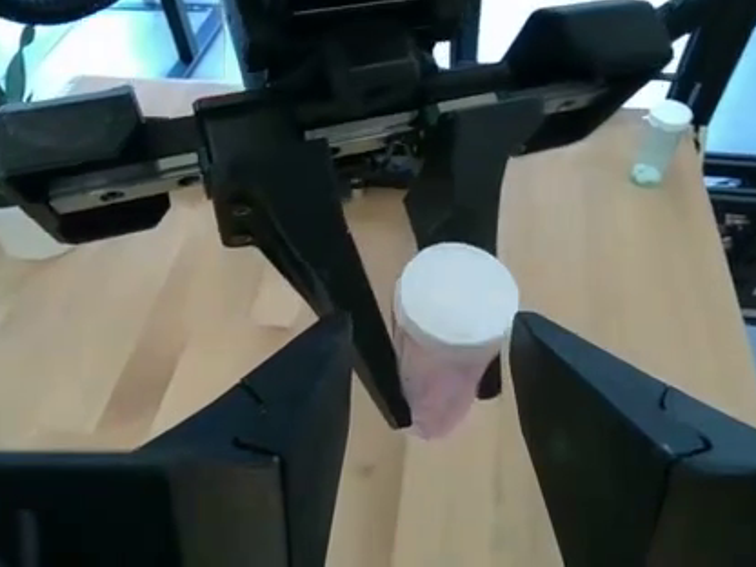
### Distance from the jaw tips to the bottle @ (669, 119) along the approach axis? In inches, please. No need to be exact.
about 12 inches

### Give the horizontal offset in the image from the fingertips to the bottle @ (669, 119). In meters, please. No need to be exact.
right 0.19 meters

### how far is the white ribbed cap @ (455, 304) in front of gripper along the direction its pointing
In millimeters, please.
about 20 millimeters

